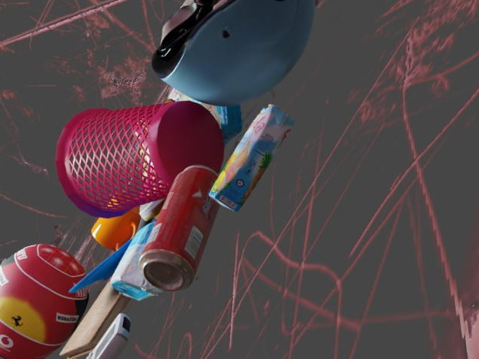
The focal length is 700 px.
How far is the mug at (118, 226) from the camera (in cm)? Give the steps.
Endpoints: (91, 235), (140, 220)
Actual size ≈ 10.4 cm
Apparent size = √((140 − 91)² + (235 − 220)²) = 51 px
Distance from the camera = focal length × actual size / apparent size = 700 × 10.4 / 51 = 142.7 cm
